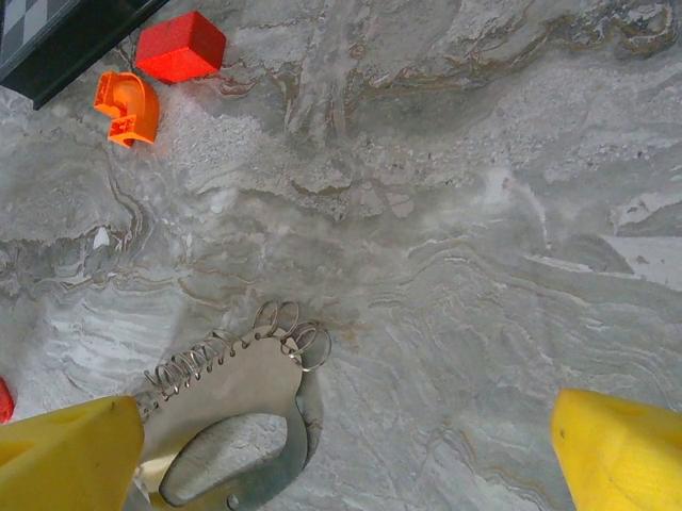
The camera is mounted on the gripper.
**longest dimension the red block @ x=181, y=48
1: 4.9 in
2: 8.9 in
3: 2.7 in**
3

**Range to the red block @ x=181, y=48?
1: 11.1 in
2: 6.7 in**
1

